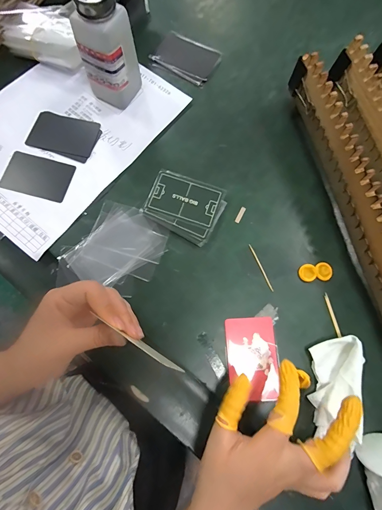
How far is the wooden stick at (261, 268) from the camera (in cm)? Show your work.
Opposite edges: (249, 244), (273, 292)
Physical span ~ 6.4 cm
Span in pixels = sqrt((273 - 249)**2 + (292 - 244)**2) = 54 px
Focal length ~ 280 px
Distance = focal length * physical span / span in pixels = 280 * 6.4 / 54 = 33.2 cm
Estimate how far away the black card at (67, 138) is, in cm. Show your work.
Opposite edges: (31, 128), (96, 142)
Physical span ~ 8.9 cm
Span in pixels = sqrt((96 - 31)**2 + (142 - 128)**2) = 66 px
Distance = focal length * physical span / span in pixels = 280 * 8.9 / 66 = 37.8 cm
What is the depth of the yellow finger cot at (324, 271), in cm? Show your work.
Opposite edges: (324, 262), (324, 281)
Physical span ~ 2.3 cm
Span in pixels = 281 - 262 = 19 px
Distance = focal length * physical span / span in pixels = 280 * 2.3 / 19 = 33.9 cm
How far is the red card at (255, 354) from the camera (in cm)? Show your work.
Opposite edges: (249, 317), (256, 401)
Physical span ~ 9.3 cm
Span in pixels = sqrt((256 - 249)**2 + (401 - 317)**2) = 84 px
Distance = focal length * physical span / span in pixels = 280 * 9.3 / 84 = 31.0 cm
